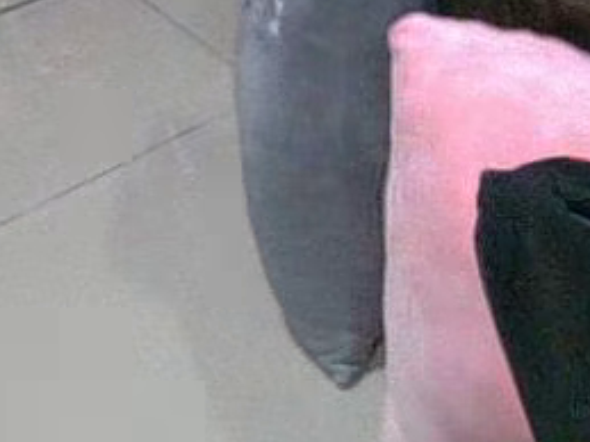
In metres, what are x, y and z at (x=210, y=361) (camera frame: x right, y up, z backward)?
(-0.081, -0.131, -0.891)

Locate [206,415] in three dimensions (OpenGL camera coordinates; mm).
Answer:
(-81, -172, -845)

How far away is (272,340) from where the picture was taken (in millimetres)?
899

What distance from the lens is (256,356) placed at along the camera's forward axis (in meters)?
0.887

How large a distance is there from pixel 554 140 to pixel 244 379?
1.472ft

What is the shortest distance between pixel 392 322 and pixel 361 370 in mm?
237

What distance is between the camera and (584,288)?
0.283 feet

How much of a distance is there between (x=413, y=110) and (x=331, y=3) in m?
0.107

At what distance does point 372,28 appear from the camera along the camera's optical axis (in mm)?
636

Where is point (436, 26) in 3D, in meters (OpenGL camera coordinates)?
(0.085, 0.120, -0.581)

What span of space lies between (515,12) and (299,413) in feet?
1.305

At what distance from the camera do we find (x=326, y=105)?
0.676 meters

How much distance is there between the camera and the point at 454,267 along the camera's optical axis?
549 millimetres

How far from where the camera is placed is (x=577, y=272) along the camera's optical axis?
0.286 ft

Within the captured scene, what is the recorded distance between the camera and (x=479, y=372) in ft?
1.804

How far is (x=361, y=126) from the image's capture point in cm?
68.7
